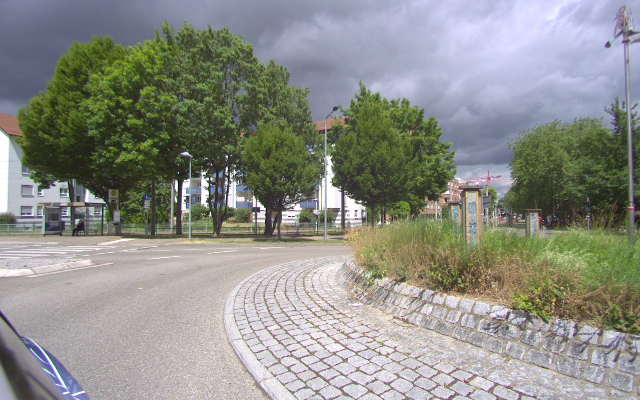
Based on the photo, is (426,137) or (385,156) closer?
(385,156)

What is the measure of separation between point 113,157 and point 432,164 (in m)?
23.0

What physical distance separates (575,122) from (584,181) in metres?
30.2

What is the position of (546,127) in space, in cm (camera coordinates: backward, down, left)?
(-6109, -1275, -4253)

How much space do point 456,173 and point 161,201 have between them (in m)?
31.8

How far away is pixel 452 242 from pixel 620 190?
4521 centimetres

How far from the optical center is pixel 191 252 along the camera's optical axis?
15896mm

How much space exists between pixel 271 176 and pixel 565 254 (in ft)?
52.4

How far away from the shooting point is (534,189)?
6216 centimetres

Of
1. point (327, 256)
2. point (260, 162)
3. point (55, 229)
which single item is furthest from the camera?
point (55, 229)

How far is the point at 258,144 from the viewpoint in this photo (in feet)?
65.9

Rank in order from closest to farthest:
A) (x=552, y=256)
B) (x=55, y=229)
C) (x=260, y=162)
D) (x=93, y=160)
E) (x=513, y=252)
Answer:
(x=552, y=256), (x=513, y=252), (x=260, y=162), (x=93, y=160), (x=55, y=229)

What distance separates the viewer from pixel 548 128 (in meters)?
60.6

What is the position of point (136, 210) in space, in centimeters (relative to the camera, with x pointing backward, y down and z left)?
(-3715, 122, 1994)

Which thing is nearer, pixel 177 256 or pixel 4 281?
pixel 4 281

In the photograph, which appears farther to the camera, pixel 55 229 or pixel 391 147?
pixel 55 229

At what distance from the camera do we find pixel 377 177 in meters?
20.3

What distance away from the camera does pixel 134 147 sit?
66.5 ft

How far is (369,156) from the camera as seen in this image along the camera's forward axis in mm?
20711

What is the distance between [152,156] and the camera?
20609mm

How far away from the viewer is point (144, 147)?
20119mm

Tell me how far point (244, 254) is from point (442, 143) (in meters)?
25.2

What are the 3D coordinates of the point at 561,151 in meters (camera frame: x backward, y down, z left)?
(-56.89, -7.88, -42.21)
